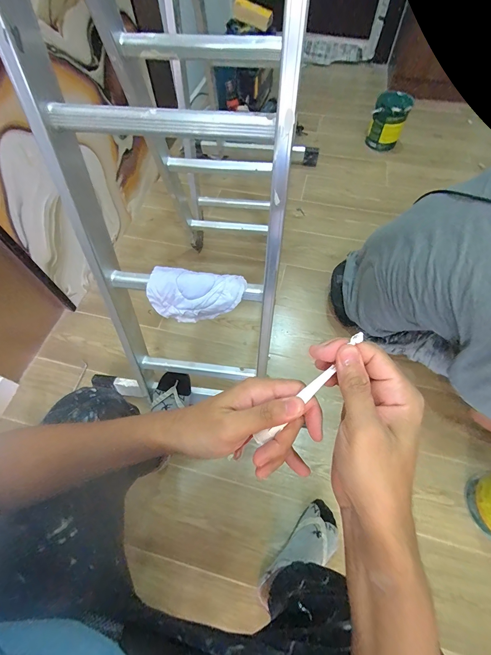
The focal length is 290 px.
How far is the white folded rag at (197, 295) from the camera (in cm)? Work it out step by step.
Edges: (145, 288), (241, 301)
Physical size ~ 18.8 cm
Size in the image = sqrt((241 - 145)**2 + (301 - 288)**2) = 97 px
Depth = focal length * physical size / size in the image = 290 * 18.8 / 97 = 56.2 cm
